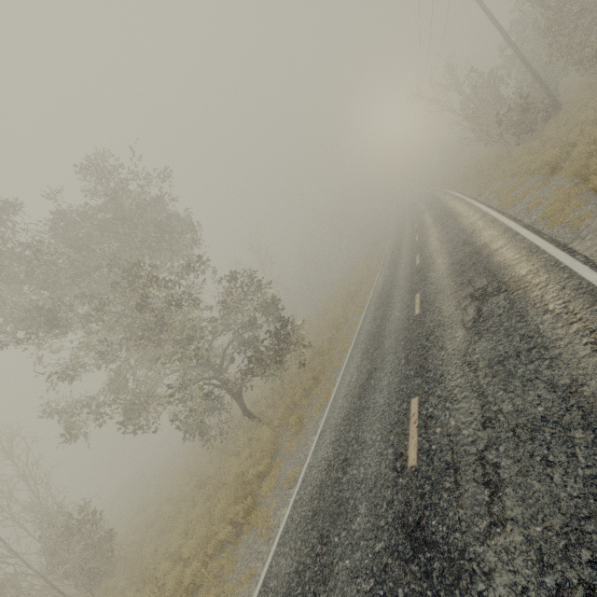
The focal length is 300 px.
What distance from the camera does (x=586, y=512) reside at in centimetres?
279

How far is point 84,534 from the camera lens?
13.9 metres

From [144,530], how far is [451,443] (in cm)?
1828

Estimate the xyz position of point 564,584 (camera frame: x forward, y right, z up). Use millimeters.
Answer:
(2521, 2250, -2415)

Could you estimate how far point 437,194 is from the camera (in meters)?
31.3

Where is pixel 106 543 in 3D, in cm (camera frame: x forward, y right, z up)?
(1509, -969, -1238)

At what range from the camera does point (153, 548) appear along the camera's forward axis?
38.8 ft

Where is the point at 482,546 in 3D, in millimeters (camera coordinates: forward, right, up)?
(3191, 1970, -2648)

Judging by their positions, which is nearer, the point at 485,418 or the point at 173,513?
the point at 485,418

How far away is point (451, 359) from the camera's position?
20.6ft

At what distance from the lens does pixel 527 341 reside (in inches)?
199

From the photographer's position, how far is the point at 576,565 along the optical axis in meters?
2.56

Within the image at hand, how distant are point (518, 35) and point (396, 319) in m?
27.2

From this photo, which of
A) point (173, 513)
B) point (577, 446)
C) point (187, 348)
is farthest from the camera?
point (173, 513)

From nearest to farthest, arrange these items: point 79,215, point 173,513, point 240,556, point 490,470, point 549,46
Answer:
point 490,470 < point 240,556 < point 79,215 < point 173,513 < point 549,46

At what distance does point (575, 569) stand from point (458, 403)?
8.72ft

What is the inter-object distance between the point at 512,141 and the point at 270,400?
24.2m

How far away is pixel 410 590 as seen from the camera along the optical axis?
339 centimetres

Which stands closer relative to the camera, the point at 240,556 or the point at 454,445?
the point at 454,445

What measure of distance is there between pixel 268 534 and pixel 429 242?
49.1 feet

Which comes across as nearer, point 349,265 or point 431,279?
point 431,279

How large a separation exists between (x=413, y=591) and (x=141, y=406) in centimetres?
1256
